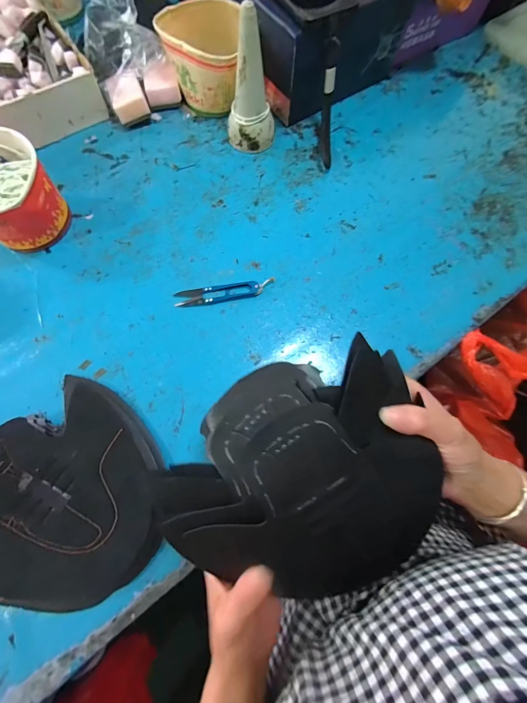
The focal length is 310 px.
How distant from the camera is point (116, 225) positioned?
424 millimetres

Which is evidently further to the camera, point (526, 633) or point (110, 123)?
point (110, 123)

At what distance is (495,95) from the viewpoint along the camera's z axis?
50.9 centimetres

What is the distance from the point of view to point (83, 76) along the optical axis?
433mm

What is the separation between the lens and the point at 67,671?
27.7 cm

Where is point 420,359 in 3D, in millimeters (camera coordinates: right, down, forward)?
(187, 9, 372)

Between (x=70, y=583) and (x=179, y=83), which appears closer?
(x=70, y=583)

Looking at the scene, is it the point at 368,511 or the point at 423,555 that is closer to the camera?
the point at 368,511

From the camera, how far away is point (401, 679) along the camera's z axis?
177 millimetres

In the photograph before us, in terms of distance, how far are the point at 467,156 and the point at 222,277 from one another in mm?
416

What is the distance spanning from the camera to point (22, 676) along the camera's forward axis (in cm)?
27.4

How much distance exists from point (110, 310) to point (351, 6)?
46.3cm

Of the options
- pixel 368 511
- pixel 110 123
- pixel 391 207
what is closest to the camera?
pixel 368 511

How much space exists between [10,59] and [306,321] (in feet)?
1.764

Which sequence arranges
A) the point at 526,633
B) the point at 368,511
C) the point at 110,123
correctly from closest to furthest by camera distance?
the point at 526,633 < the point at 368,511 < the point at 110,123

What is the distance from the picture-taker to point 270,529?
236 millimetres

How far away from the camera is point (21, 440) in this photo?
1.002ft

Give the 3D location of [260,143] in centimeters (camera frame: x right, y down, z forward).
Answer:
(-0.4, -30.1, 45.5)

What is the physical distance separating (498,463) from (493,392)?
13.6 cm

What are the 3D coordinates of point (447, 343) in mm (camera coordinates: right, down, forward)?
(223, -9, 379)

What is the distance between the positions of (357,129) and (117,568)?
635 mm

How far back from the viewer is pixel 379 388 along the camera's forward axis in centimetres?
24.0

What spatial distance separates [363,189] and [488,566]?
0.443 metres
